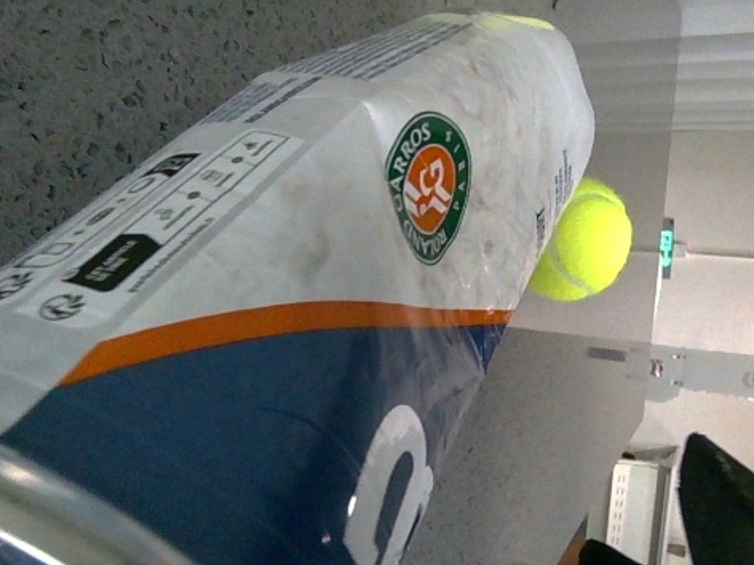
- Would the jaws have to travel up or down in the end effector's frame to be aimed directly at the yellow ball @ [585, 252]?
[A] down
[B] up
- A
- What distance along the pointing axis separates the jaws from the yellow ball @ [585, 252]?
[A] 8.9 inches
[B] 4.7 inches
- A
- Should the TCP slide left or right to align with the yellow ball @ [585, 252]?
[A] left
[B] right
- B
